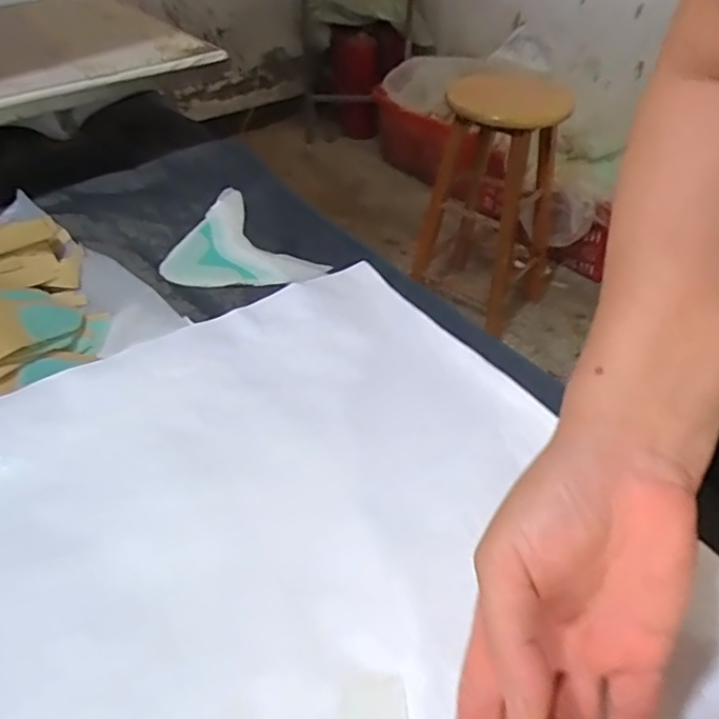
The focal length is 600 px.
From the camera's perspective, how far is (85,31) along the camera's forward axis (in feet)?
2.747

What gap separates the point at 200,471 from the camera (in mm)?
378

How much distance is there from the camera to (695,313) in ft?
0.831

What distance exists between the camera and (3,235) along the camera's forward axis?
21.07 inches

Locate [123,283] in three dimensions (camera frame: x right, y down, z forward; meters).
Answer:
(-0.210, -0.067, 0.533)

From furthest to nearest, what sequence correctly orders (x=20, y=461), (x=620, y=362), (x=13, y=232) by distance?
(x=13, y=232), (x=20, y=461), (x=620, y=362)

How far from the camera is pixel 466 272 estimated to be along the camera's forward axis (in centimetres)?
189.5

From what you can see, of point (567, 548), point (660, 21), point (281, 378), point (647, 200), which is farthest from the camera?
point (660, 21)

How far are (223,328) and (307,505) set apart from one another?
0.163m

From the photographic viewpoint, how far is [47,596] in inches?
12.50

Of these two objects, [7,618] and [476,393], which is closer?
[7,618]

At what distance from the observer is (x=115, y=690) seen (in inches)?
11.21

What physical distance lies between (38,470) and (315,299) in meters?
0.232

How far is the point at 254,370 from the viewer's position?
17.15 inches

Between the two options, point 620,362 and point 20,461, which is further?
point 20,461

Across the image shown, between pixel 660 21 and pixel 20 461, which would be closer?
pixel 20 461

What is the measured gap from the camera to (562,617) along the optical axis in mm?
258

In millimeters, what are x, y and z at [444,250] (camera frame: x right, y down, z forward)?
(248, -318, 1746)

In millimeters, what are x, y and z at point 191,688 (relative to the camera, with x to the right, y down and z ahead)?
(-81, 158, 285)

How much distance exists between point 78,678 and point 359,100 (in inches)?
103.79

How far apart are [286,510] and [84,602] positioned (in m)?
0.118

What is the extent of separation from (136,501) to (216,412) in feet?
0.260

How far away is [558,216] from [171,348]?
59.16 inches
